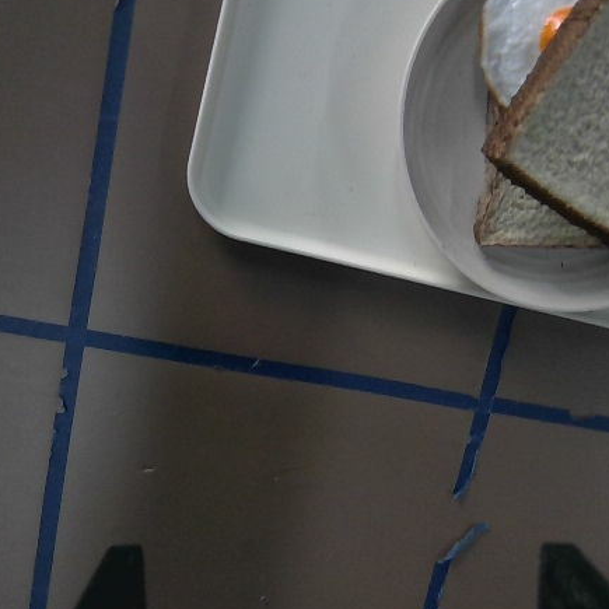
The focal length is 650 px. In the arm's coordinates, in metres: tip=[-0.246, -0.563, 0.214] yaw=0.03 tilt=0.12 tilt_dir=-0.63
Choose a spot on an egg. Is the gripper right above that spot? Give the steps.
Egg: at (520, 18)
Going straight down, the gripper lands at: (271, 361)
Gap right in the image ≈ 0.129 m
Gap up in the image ≈ 0.182 m
Image right, in the arm's axes = (cos(yaw), sin(yaw)) = (cos(0.03), sin(0.03)) = (1.000, 0.030)
Image up, in the arm's axes = (-sin(yaw), cos(yaw)) = (-0.030, 1.000)
Move = gap right × image right + gap up × image up = 0.129 × (1.000, 0.030) + 0.182 × (-0.030, 1.000) = (0.124, 0.186) m
Target = tip + move = (-0.246, -0.563) + (0.124, 0.186) = (-0.122, -0.377) m
Distance to move = √(0.124² + 0.186²) = 0.224 m
Lined up (within 0.02 m)? 0.224 ≥ 0.02, so no
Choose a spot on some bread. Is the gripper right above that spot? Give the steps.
Bread: at (606, 129)
Going straight down, the gripper lands at: (271, 361)
Gap right in the image ≈ 0.171 m
Gap up in the image ≈ 0.126 m
Image right, in the arm's axes = (cos(yaw), sin(yaw)) = (cos(0.03), sin(0.03)) = (1.000, 0.030)
Image up, in the arm's axes = (-sin(yaw), cos(yaw)) = (-0.030, 1.000)
Move = gap right × image right + gap up × image up = 0.171 × (1.000, 0.030) + 0.126 × (-0.030, 1.000) = (0.167, 0.131) m
Target = tip + move = (-0.246, -0.563) + (0.167, 0.131) = (-0.079, -0.432) m
Distance to move = √(0.167² + 0.131²) = 0.212 m
Lined up (within 0.02 m)? 0.212 ≥ 0.02, so no
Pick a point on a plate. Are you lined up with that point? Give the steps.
Plate: at (444, 95)
Going straight down, the gripper lands at: (271, 361)
Gap right in the image ≈ 0.096 m
Gap up in the image ≈ 0.147 m
Image right, in the arm's axes = (cos(yaw), sin(yaw)) = (cos(0.03), sin(0.03)) = (1.000, 0.030)
Image up, in the arm's axes = (-sin(yaw), cos(yaw)) = (-0.030, 1.000)
Move = gap right × image right + gap up × image up = 0.096 × (1.000, 0.030) + 0.147 × (-0.030, 1.000) = (0.092, 0.150) m
Target = tip + move = (-0.246, -0.563) + (0.092, 0.150) = (-0.154, -0.413) m
Distance to move = √(0.092² + 0.150²) = 0.176 m
Lined up (within 0.02 m)? 0.176 ≥ 0.02, so no
